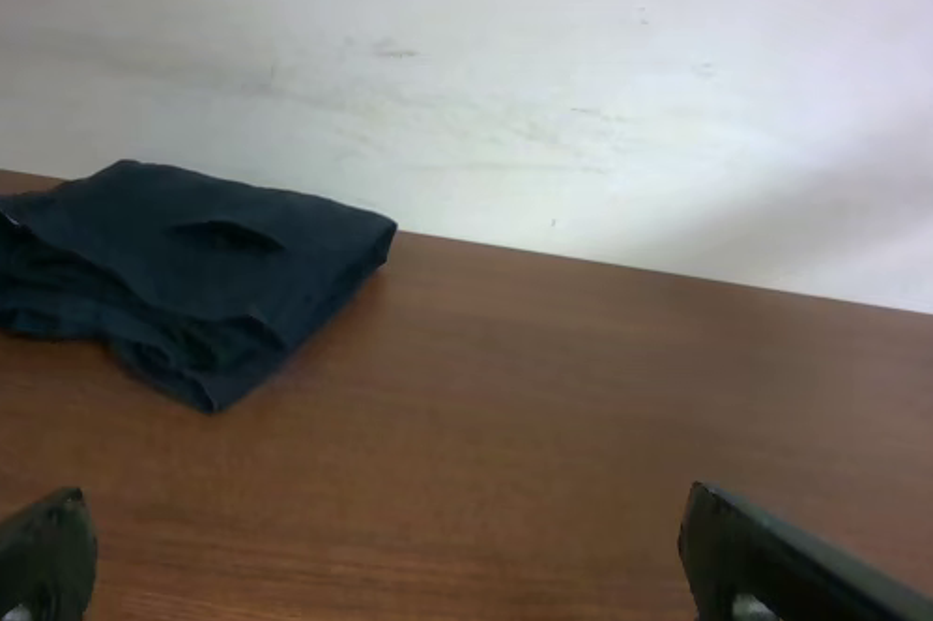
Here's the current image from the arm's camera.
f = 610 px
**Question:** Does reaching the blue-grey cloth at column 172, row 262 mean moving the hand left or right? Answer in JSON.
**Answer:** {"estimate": "left"}

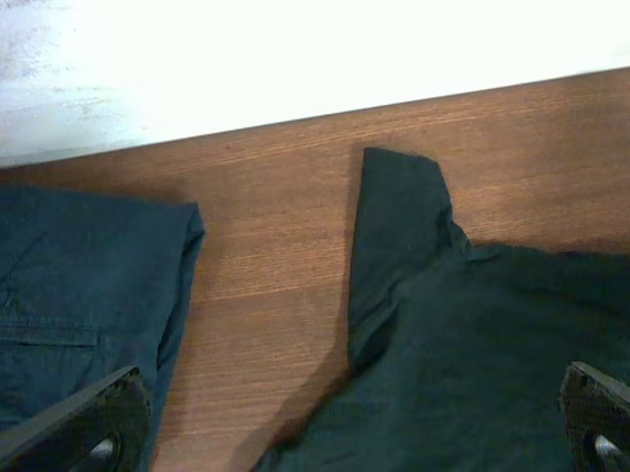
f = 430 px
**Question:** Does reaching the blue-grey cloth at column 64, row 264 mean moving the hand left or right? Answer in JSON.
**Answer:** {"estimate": "left"}

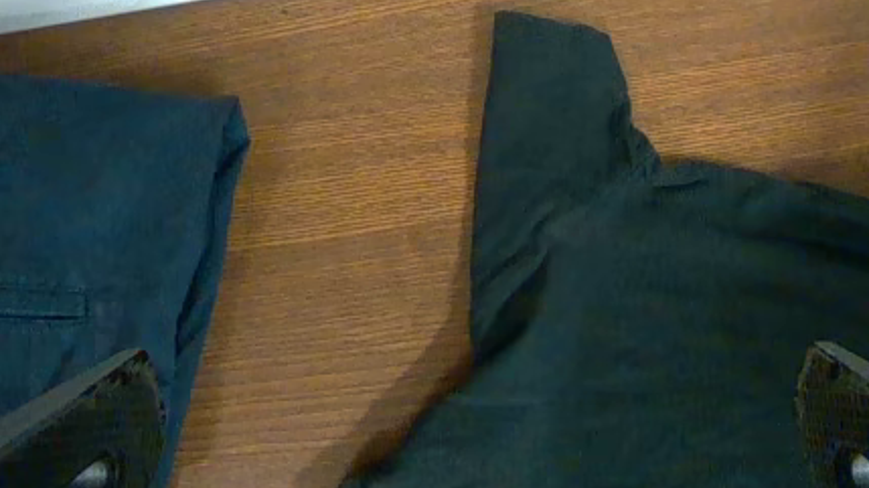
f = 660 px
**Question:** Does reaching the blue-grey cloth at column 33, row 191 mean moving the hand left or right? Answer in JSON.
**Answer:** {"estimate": "left"}

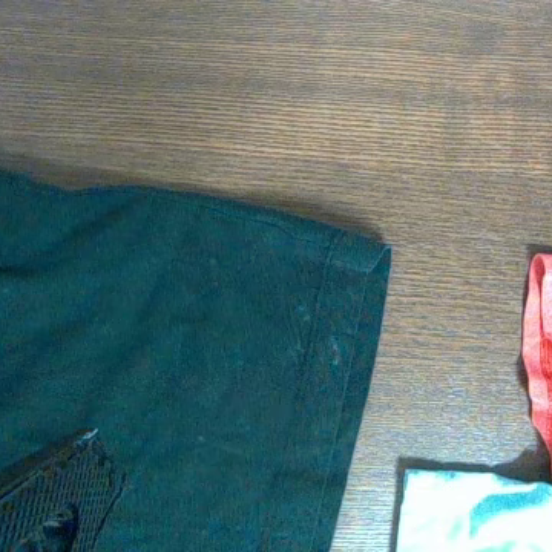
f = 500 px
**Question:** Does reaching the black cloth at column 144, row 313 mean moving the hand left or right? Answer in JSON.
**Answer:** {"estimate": "left"}

